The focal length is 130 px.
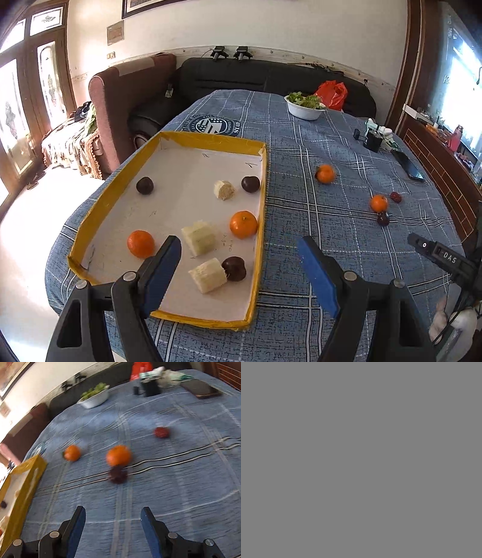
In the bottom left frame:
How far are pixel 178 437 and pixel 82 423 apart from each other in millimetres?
322

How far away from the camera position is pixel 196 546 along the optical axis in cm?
5.8

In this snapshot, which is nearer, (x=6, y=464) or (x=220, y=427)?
(x=220, y=427)

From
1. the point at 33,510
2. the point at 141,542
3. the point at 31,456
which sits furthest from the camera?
the point at 31,456

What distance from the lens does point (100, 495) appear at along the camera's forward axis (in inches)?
7.50

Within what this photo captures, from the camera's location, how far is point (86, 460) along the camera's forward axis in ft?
0.890

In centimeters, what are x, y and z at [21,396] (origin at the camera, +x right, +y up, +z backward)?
(-162.2, 113.3, -154.7)

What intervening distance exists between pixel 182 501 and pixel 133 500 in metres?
0.063

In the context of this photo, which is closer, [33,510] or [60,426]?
[33,510]

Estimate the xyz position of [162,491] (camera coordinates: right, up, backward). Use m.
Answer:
(0.053, -0.039, -0.156)

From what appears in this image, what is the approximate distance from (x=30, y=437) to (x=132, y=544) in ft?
5.579

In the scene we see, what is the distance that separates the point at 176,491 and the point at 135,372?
1.132 m

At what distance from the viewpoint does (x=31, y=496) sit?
26.1 centimetres

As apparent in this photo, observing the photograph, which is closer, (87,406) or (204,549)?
(204,549)

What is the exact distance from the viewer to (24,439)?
1.240m

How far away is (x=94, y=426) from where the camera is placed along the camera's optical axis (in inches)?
14.48

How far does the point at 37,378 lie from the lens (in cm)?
137.9

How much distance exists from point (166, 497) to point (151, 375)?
388mm

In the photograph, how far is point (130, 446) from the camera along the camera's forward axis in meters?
0.241

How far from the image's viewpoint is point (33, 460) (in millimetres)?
350

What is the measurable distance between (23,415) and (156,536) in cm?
262.8

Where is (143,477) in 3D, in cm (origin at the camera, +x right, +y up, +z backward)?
(3.3, -2.4, -18.3)

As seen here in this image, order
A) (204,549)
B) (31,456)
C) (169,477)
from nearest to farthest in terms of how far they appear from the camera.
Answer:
(204,549) < (169,477) < (31,456)
